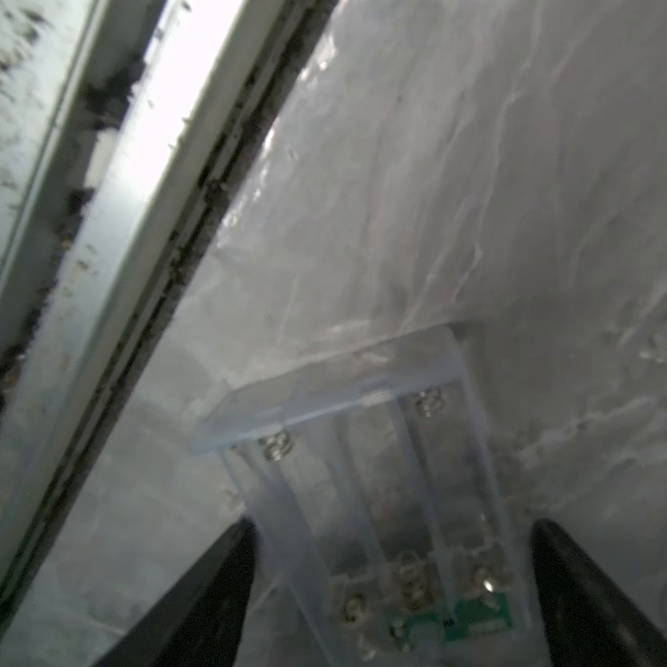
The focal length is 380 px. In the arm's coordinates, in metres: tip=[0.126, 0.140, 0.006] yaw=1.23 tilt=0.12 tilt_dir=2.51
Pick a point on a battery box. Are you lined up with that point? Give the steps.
Battery box: pixel (351, 442)
Going straight down, the gripper lands at: (385, 544)
Error right in the image ≈ -0.008 m
Error up in the image ≈ 0.027 m
Image right, in the arm's axes = (cos(yaw), sin(yaw)) = (cos(1.23), sin(1.23)) = (0.334, 0.942)
Image up, in the arm's axes = (-sin(yaw), cos(yaw)) = (-0.942, 0.334)
Move = error right * image right + error up * image up = -0.008 * (0.334, 0.942) + 0.027 * (-0.942, 0.334) = (-0.028, 0.001) m
New position = tip + move = (0.126, 0.140) + (-0.028, 0.001) = (0.098, 0.141) m
Length of the move = sqrt((-0.028)^2 + 0.001^2) = 0.028 m
Lined up (within 0.02 m)? 0.028 >= 0.02, so no
